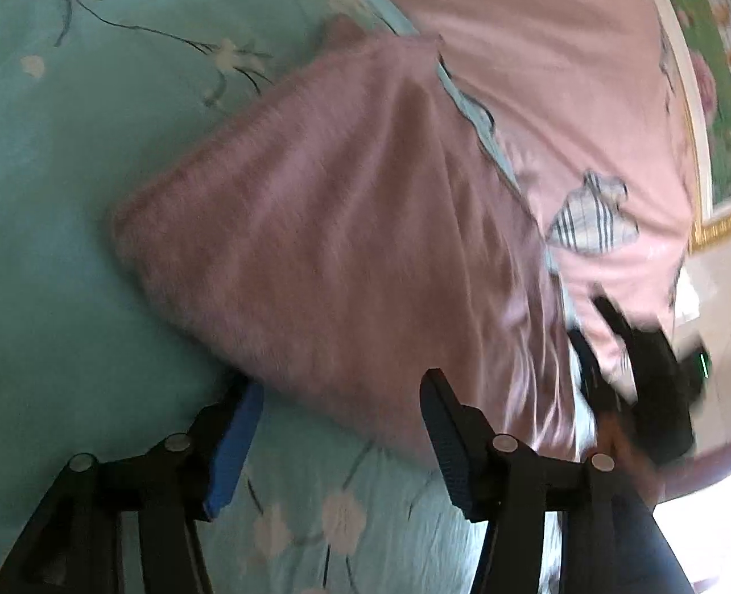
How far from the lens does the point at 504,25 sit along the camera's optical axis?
0.985ft

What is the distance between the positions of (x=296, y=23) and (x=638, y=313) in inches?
37.22

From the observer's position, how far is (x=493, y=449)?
0.246 ft

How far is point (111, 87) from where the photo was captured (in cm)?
8.9

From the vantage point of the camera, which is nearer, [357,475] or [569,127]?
[357,475]

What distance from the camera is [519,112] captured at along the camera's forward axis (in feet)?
1.26

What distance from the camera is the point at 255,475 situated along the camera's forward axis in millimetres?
98

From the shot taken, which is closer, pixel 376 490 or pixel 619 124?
pixel 376 490

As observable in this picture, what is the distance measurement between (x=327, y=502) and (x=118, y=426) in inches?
3.06

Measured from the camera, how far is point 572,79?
0.31 meters

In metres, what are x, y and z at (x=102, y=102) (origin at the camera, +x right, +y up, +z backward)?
(-0.096, 0.071, -0.086)

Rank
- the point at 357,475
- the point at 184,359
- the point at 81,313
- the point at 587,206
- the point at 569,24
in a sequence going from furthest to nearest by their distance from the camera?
the point at 587,206
the point at 569,24
the point at 357,475
the point at 184,359
the point at 81,313

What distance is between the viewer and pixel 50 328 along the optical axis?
2.59 inches

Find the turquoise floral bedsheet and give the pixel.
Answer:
(7,174)

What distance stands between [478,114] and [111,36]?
43.5 centimetres

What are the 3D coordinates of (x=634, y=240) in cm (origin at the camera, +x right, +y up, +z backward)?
(54.8, 10.4, -54.7)

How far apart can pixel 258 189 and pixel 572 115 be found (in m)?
0.43

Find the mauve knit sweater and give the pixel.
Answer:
[343, 237]

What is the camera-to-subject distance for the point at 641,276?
618 mm
